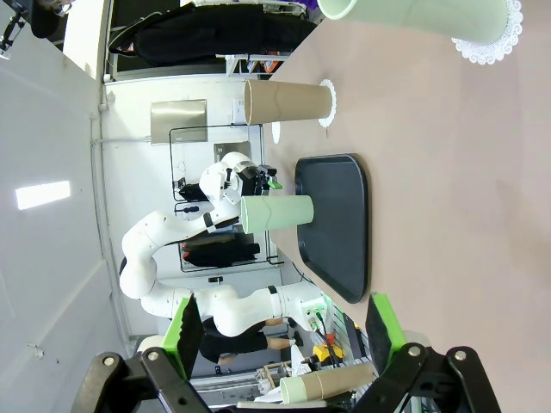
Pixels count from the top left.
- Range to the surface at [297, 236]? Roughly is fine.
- The camera is 80cm from the surface at [297, 236].
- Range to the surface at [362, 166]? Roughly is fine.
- The camera is 48cm from the surface at [362, 166].
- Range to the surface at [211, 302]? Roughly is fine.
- The camera is 97cm from the surface at [211, 302].
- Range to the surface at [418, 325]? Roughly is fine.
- The camera is 37cm from the surface at [418, 325].
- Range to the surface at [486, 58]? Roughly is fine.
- The camera is 22cm from the surface at [486, 58].
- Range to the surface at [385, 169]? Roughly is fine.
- The camera is 42cm from the surface at [385, 169].
